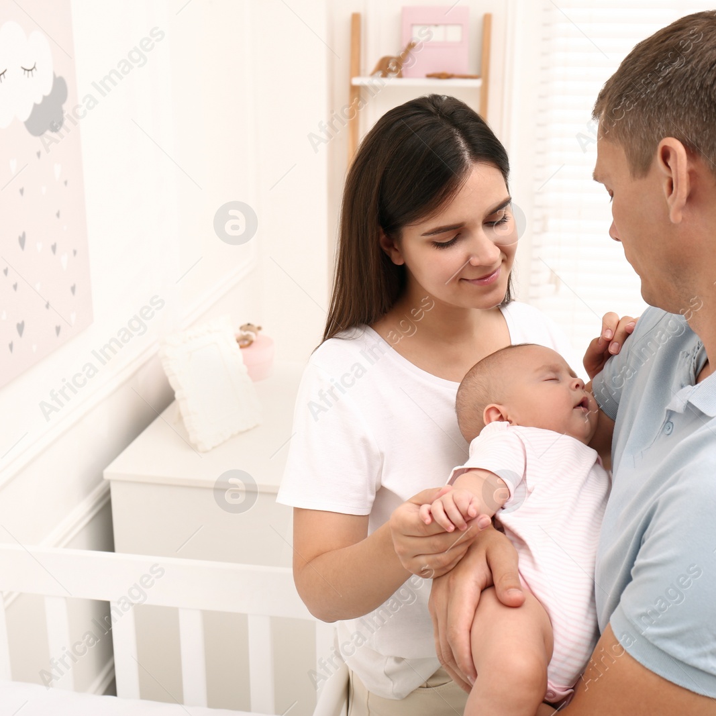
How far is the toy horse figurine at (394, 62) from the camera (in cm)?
343.8
